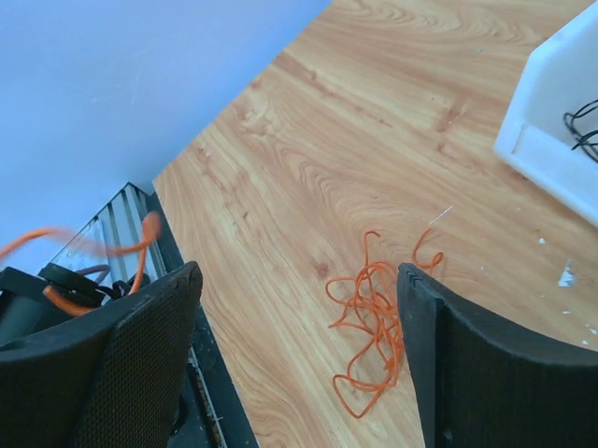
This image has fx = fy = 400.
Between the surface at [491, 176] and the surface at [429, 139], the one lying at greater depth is the surface at [429, 139].
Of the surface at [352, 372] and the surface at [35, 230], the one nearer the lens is the surface at [352, 372].
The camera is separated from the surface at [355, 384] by twenty-seven centimetres.
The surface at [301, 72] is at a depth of fifty-two centimetres.
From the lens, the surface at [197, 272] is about fourteen centimetres away.
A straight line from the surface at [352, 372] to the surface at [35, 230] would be fifty-five centimetres long.
